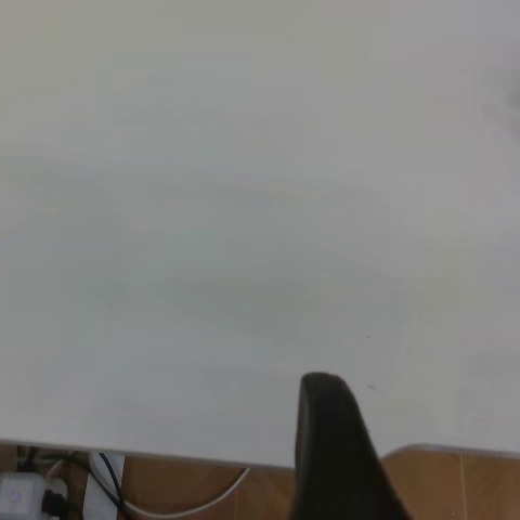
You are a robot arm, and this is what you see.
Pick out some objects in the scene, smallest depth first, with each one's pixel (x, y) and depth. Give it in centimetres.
- black cable: [28, 466]; 124.8 cm
- white cable: [51, 458]; 125.9 cm

